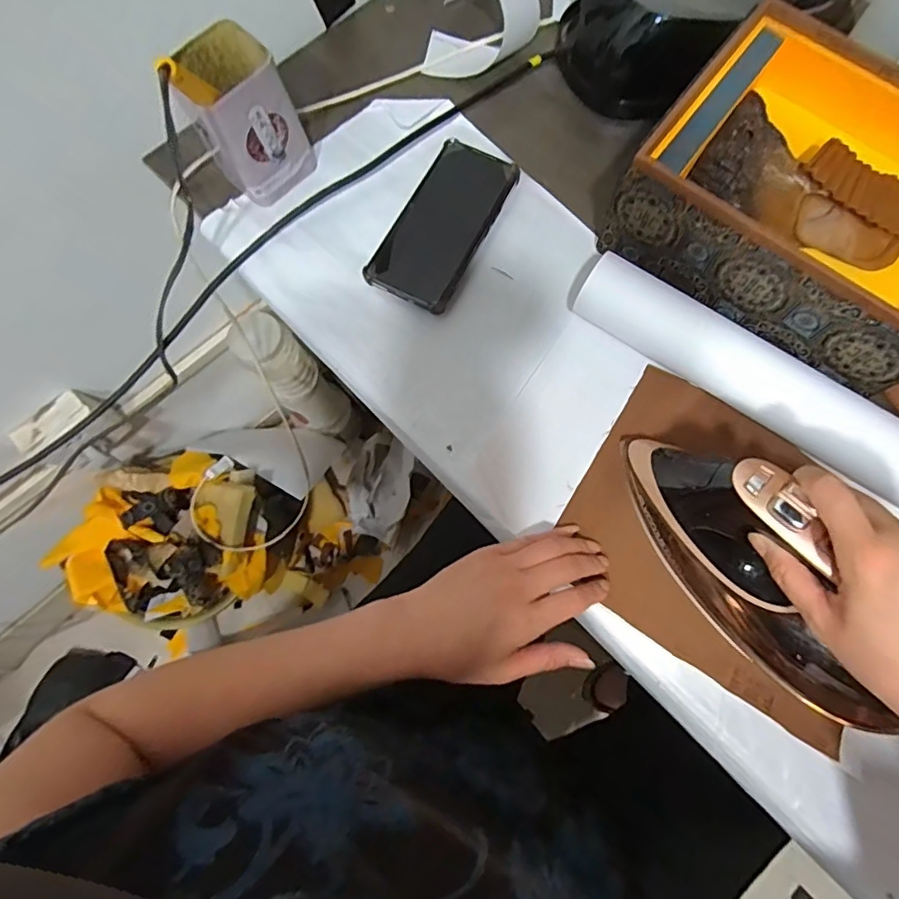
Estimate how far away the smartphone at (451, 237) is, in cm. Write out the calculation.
Edge pixels: (481, 151), (399, 298)
True size parallel to the image plane ≈ 15.1 cm
Size in the image = √((481 - 399)² + (298 - 151)²) = 168 px
Focal length ≈ 550 px
Distance from the camera = focal length · true size / size in the image = 550 · 15.1 / 168 = 49.4 cm
